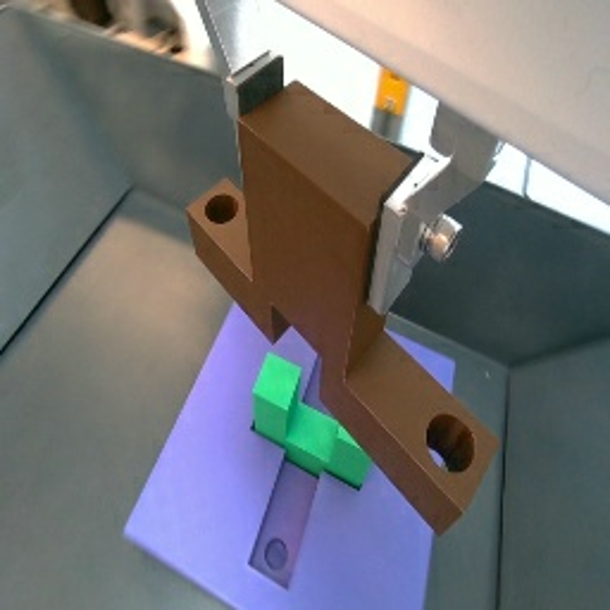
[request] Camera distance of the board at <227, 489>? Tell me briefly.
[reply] The board at <227, 489> sits about 12.1 inches away.
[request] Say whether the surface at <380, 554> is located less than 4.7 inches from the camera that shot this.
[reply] No
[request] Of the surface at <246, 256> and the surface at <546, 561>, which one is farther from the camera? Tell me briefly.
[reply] The surface at <546, 561> sits farther back.
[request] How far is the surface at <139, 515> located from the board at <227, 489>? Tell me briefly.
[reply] My estimate is 2.8 inches.
